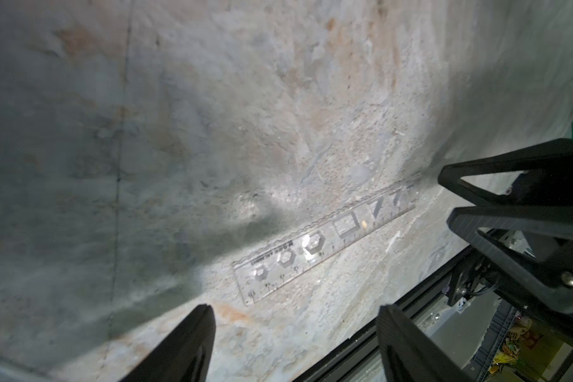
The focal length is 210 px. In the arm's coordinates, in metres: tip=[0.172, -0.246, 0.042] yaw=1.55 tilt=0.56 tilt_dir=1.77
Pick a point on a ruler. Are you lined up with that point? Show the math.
Ruler: pixel (275, 264)
Spot straight below the gripper: (264, 269)
Error right in the image ≈ 0.007 m
Error up in the image ≈ 0.000 m
Image right, in the arm's axes = (cos(yaw), sin(yaw)) = (cos(1.55), sin(1.55)) = (0.021, 1.000)
Image up, in the arm's axes = (-sin(yaw), cos(yaw)) = (-1.000, 0.021)
Move = error right × image right + error up × image up = 0.007 × (0.021, 1.000) + 0.000 × (-1.000, 0.021) = (0.000, 0.007) m
New position = tip + move = (0.172, -0.246) + (0.000, 0.007) = (0.172, -0.239) m
Length of the move = √(0.000² + 0.007²) = 0.007 m
Lined up (within 0.02 m)? 0.007 < 0.02, so yes
